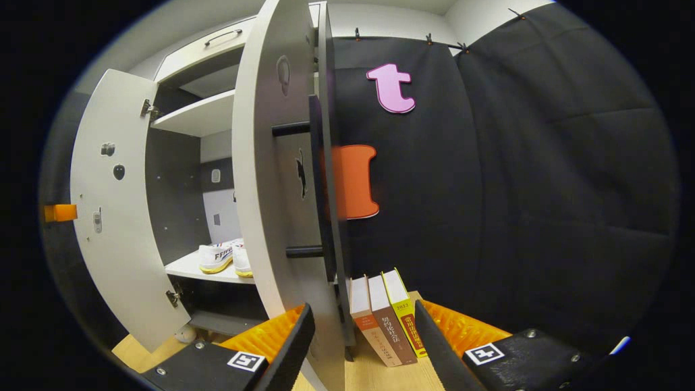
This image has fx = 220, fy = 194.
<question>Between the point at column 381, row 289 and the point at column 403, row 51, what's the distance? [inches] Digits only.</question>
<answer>44.3</answer>
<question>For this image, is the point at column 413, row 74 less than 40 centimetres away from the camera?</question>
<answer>No.</answer>
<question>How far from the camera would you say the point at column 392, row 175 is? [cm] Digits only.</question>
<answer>78.5</answer>
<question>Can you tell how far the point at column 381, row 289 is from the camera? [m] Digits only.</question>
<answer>0.438</answer>
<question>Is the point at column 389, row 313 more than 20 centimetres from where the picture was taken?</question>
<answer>Yes.</answer>
